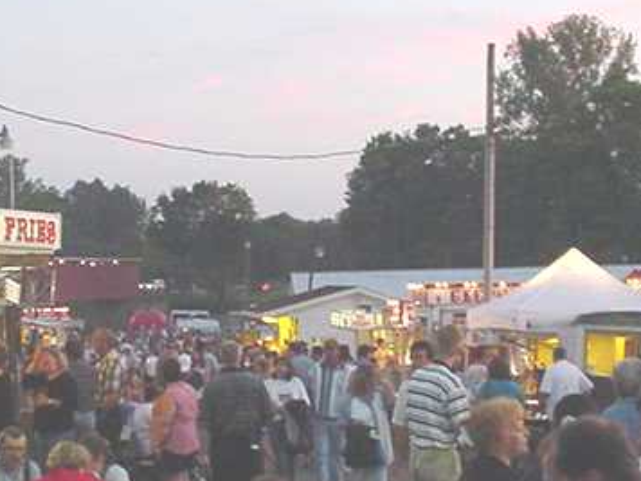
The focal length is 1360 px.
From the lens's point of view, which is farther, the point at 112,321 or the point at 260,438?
the point at 112,321

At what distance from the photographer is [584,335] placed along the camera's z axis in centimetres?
1970

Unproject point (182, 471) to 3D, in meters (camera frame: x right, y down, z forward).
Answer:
(-1.25, 2.09, 12.41)

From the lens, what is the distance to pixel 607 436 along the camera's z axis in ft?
9.21

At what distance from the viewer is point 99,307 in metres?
70.2

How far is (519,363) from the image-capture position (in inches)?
848

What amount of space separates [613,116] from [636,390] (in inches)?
2107

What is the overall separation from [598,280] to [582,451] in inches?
674

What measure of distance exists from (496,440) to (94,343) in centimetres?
1119

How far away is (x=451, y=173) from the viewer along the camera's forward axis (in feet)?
248

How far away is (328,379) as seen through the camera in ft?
46.2

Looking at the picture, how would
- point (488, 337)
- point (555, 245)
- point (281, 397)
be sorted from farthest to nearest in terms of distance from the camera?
point (555, 245) > point (488, 337) > point (281, 397)

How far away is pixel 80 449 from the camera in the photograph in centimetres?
676

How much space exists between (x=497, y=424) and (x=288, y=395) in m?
9.31

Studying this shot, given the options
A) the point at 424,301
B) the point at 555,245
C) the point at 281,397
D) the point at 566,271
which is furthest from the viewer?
the point at 555,245

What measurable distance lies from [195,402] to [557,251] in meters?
51.1

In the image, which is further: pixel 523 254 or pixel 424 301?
pixel 523 254

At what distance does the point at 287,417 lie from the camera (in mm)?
14890

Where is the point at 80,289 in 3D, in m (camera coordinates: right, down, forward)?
(-9.06, 1.84, 51.79)

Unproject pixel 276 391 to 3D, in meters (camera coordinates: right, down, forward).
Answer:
(-0.49, 1.68, 15.13)

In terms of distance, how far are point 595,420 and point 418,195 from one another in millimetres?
74006

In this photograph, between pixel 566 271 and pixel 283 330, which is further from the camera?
pixel 283 330

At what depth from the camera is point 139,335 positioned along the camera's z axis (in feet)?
125
